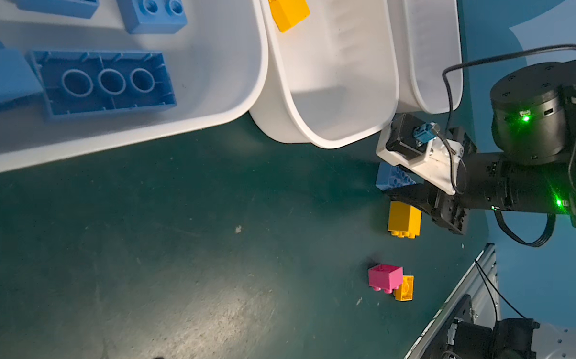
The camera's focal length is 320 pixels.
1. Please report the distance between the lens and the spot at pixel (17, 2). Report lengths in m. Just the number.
0.177
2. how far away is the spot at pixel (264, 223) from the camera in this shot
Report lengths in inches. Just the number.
11.3
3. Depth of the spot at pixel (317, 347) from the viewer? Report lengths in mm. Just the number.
328
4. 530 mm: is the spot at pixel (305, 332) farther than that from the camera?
No
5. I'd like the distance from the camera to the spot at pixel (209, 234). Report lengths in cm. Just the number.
25.5
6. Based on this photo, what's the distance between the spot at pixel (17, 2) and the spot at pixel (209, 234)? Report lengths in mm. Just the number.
160
